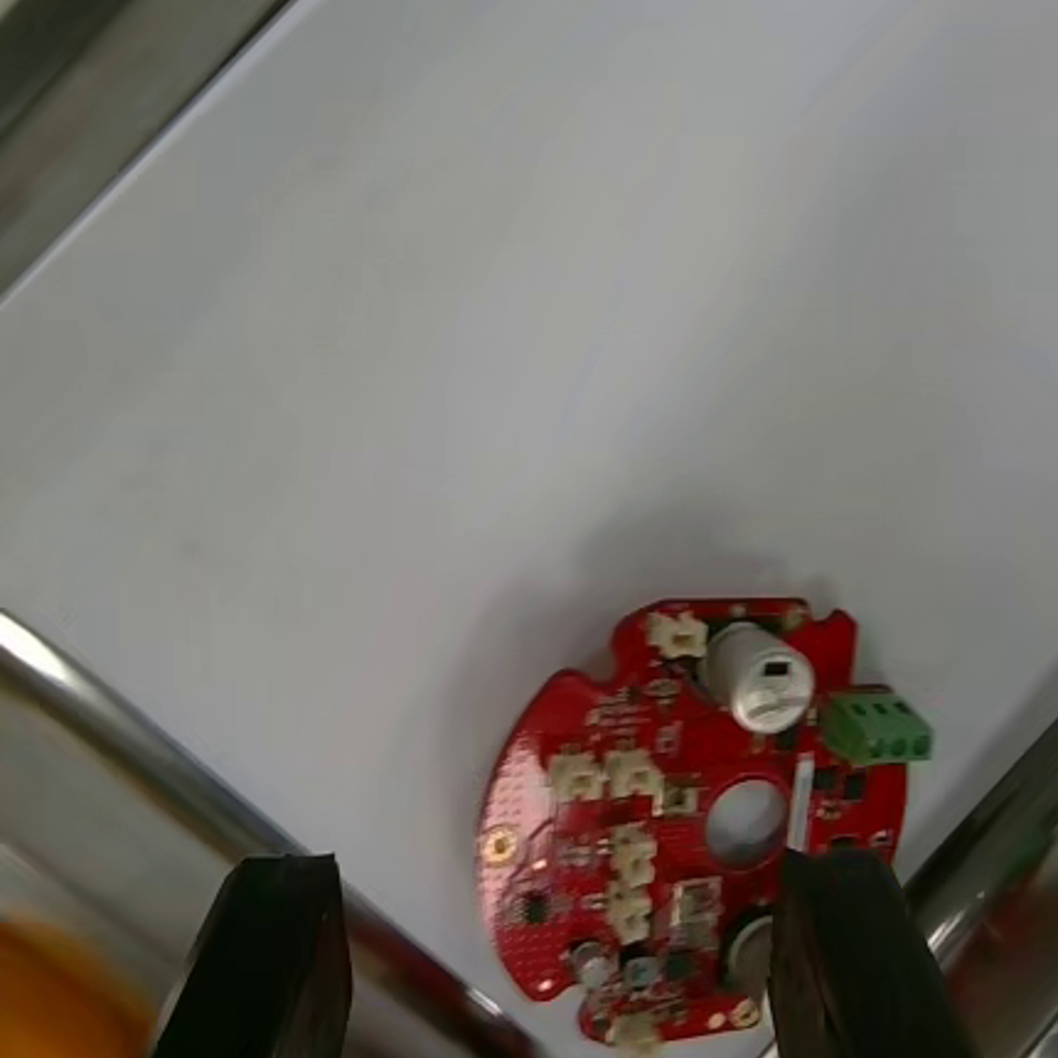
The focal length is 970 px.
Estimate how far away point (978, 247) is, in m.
0.197
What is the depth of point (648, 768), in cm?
18.1
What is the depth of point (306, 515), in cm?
18.4
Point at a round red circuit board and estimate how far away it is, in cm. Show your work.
Pixel: (690, 820)
Edge pixels: (528, 1000), (850, 619)
Apparent size = √((850 - 528)² + (1000 - 619)²) = 499 px
Actual size ≈ 9.6 cm
Depth = focal length · actual size / apparent size = 970 · 9.6 / 499 = 18.7 cm
